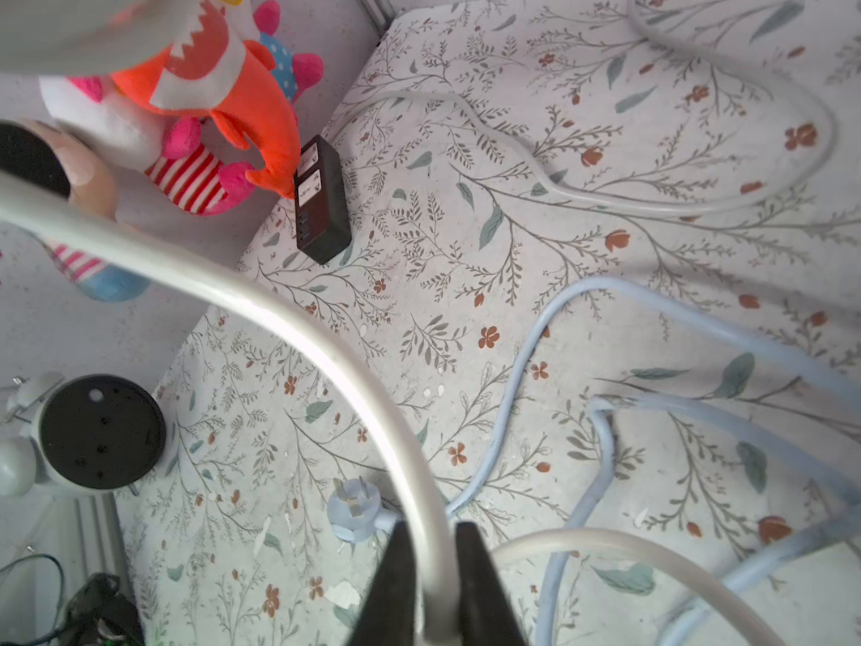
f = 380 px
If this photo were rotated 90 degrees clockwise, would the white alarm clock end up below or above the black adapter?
Above.

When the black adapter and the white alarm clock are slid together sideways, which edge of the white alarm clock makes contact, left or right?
Right.

